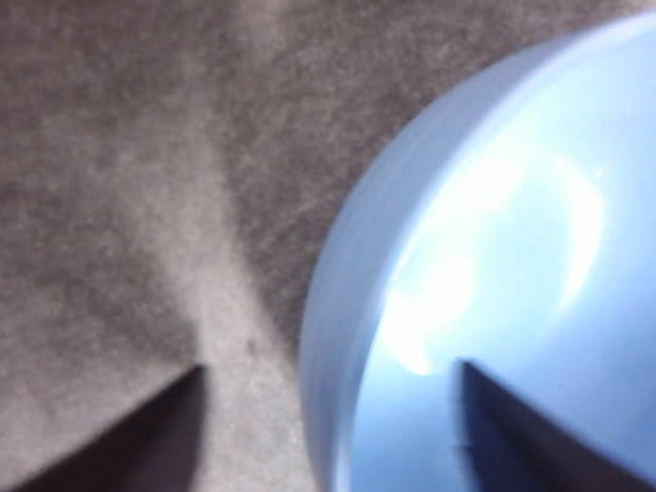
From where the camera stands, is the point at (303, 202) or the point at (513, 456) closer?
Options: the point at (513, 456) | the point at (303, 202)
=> the point at (513, 456)
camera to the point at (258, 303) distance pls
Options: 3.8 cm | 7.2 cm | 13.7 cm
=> 13.7 cm
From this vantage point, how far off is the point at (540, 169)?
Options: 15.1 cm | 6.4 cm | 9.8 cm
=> 15.1 cm
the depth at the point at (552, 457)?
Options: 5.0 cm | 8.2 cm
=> 8.2 cm
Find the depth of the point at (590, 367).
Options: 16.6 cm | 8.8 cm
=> 16.6 cm
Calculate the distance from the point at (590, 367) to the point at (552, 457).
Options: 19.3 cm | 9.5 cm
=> 9.5 cm
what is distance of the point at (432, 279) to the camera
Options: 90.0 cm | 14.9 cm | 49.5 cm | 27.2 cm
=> 14.9 cm
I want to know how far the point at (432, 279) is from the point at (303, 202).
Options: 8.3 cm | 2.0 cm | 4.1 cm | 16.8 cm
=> 4.1 cm
